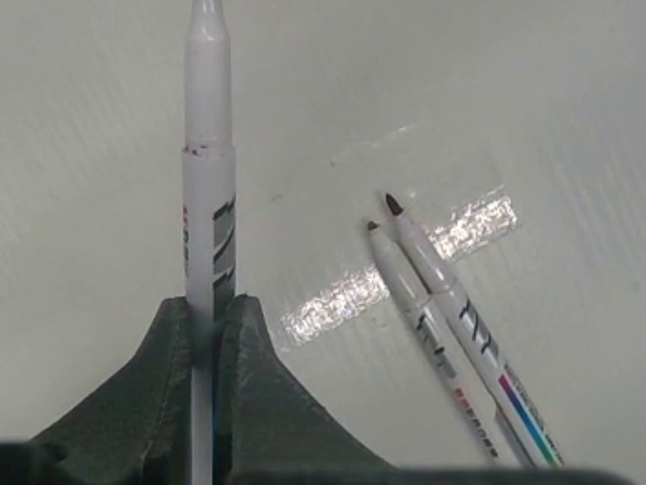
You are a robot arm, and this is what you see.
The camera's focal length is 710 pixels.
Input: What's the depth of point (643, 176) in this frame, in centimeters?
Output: 25.7 cm
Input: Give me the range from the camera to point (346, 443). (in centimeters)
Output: 8.2 cm
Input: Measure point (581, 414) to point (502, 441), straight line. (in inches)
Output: 1.4 in
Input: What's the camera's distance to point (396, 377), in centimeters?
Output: 24.4 cm
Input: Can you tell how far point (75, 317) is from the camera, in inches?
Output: 8.3 in
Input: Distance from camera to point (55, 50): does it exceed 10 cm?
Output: Yes
